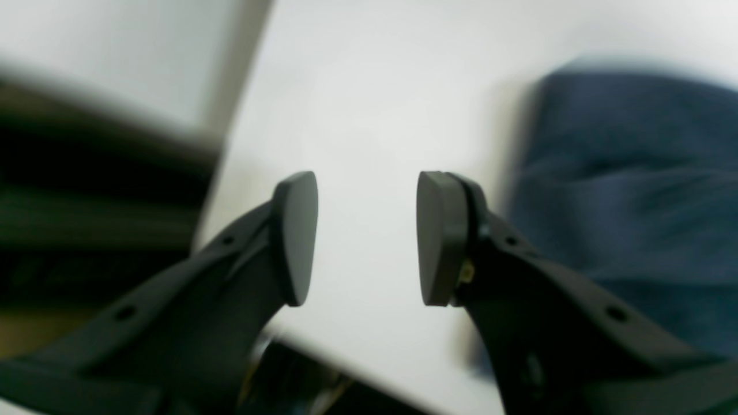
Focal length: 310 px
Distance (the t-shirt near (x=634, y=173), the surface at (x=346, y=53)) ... 22 cm.
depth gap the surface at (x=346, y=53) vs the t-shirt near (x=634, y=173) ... 8 cm.
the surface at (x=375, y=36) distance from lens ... 25 cm.
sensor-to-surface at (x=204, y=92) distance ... 37 cm.
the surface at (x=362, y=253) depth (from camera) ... 23 cm.
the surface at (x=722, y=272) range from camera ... 16 cm.
